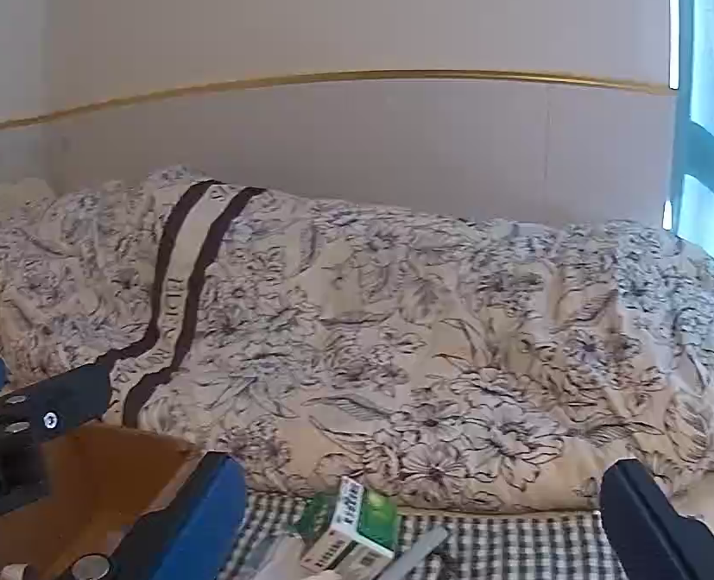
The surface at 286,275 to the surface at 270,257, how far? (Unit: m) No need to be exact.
0.05 meters

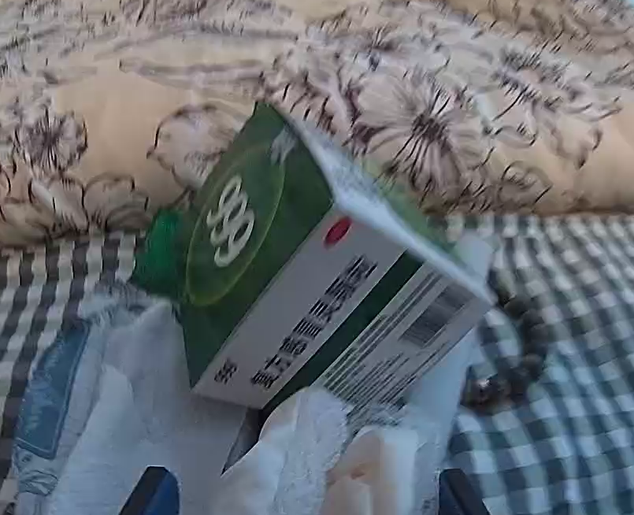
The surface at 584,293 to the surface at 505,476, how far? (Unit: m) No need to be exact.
0.13 meters

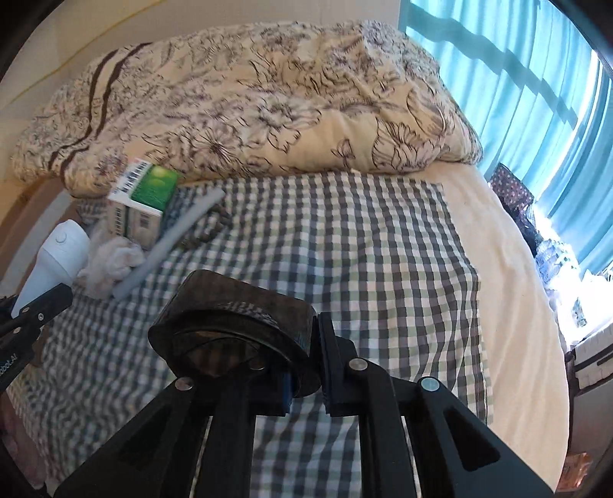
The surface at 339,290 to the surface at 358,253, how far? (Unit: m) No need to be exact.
0.05 meters

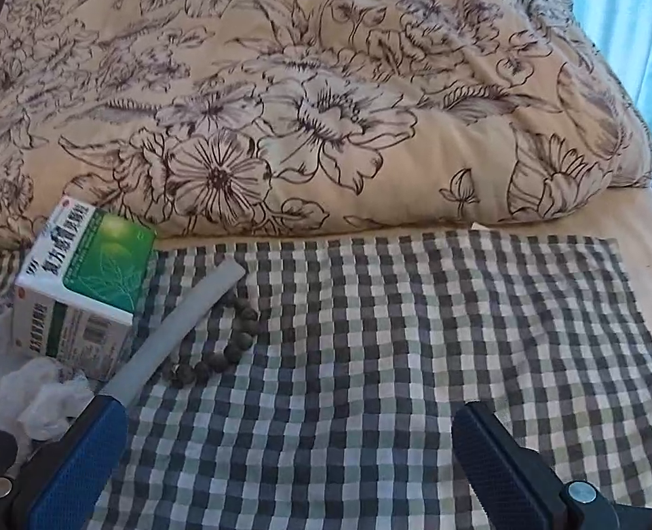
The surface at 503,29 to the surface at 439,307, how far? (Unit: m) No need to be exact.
0.29 meters

